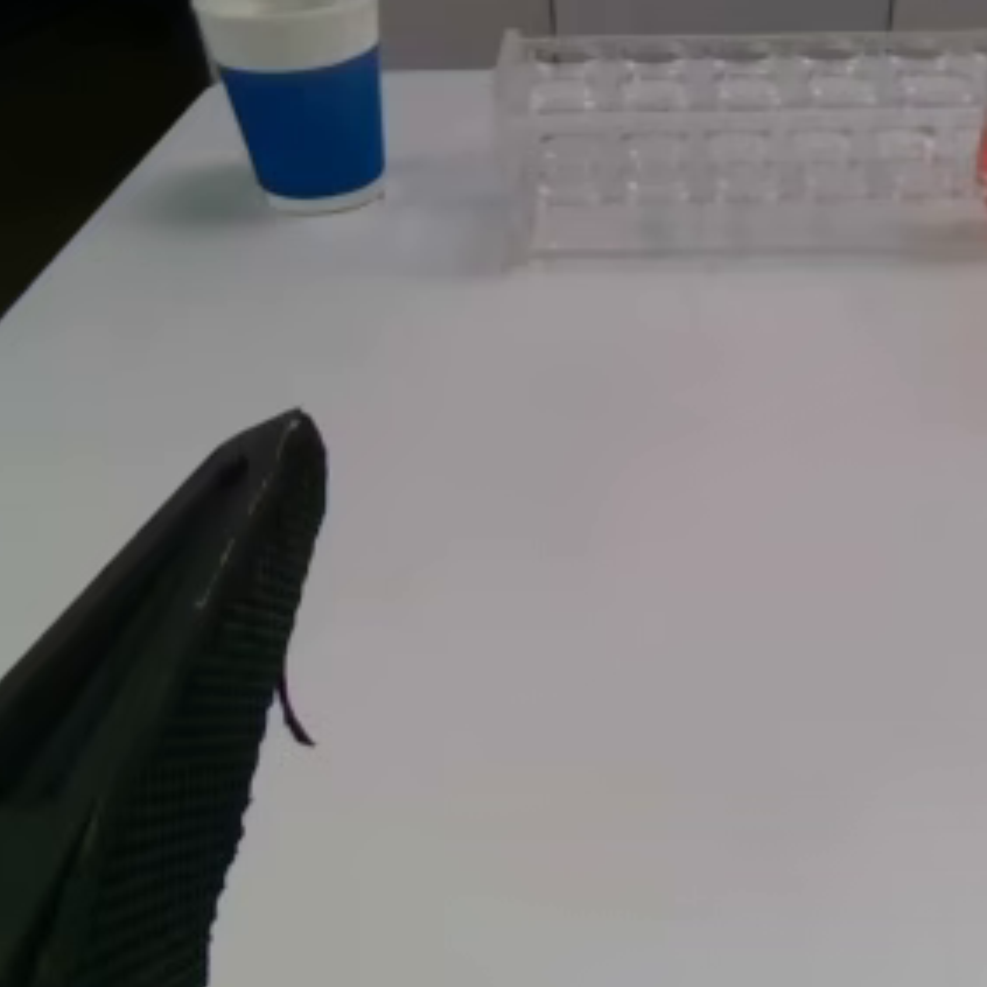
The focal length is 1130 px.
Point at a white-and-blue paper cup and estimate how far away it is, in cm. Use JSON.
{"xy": [292, 15], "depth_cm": 45.7}
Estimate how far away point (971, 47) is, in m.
0.478
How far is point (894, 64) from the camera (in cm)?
46.5
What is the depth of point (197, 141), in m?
0.589
